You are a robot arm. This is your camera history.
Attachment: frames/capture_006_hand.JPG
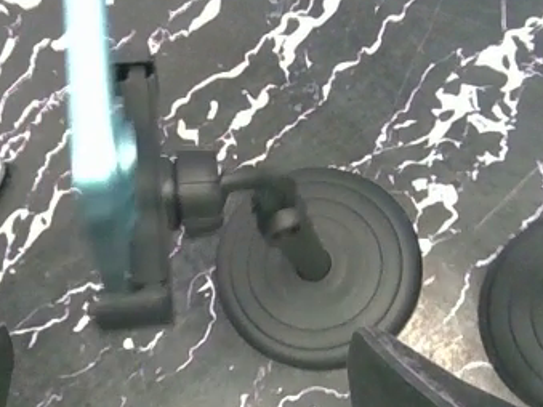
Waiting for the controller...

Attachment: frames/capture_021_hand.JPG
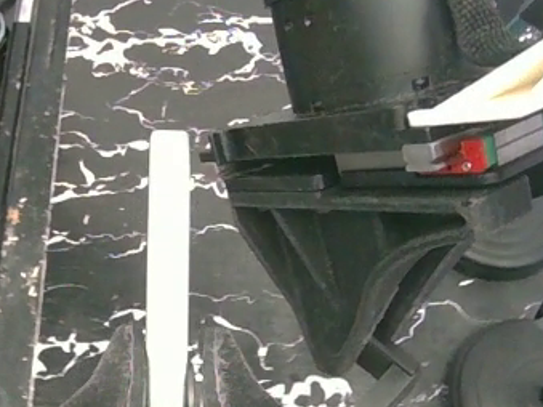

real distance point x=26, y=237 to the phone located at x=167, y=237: 39 cm.
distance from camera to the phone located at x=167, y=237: 12 cm.
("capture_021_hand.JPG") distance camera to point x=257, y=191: 22 cm.
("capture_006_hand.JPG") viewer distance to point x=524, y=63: 40 cm.
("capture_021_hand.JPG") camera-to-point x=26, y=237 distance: 48 cm.
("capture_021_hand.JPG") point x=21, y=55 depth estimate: 56 cm.
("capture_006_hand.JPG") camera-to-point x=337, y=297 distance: 39 cm.
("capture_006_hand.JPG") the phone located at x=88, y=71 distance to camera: 13 cm.
